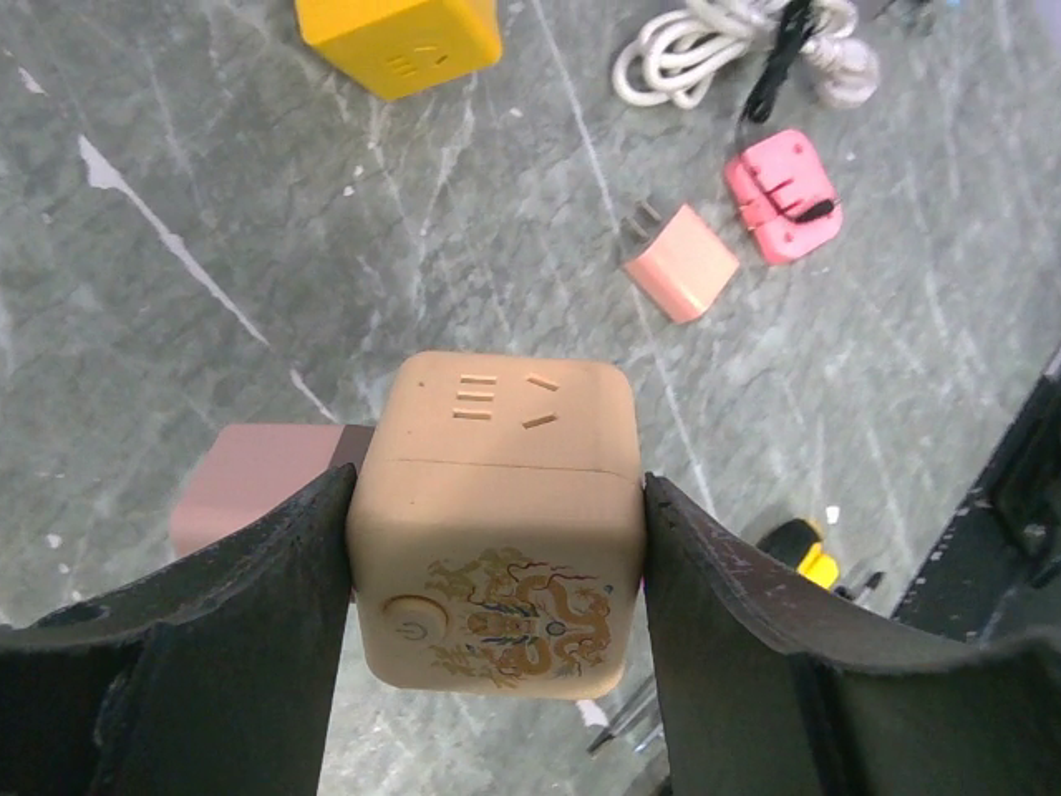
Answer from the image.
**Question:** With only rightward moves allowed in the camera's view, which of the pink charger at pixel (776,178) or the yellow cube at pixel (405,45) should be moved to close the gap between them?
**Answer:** The yellow cube

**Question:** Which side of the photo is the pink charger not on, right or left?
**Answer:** Left

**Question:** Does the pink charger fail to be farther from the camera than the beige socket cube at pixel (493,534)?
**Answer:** No

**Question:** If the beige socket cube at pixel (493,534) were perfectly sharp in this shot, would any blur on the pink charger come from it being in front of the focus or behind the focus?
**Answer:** Behind the focus

